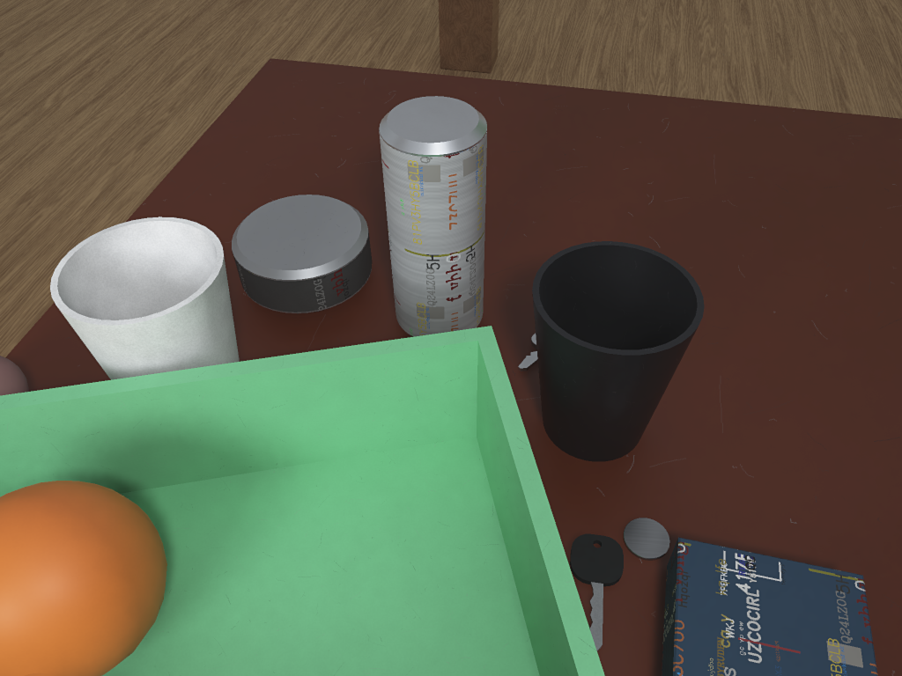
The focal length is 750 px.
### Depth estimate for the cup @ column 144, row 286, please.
38.1 cm

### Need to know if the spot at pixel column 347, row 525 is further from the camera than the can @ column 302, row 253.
No

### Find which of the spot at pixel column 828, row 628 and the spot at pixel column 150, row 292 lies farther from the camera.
The spot at pixel column 150, row 292

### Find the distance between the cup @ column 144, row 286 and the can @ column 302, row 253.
9.8 cm

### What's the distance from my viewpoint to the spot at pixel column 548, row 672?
28.5 cm

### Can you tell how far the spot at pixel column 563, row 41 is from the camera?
241.8 cm

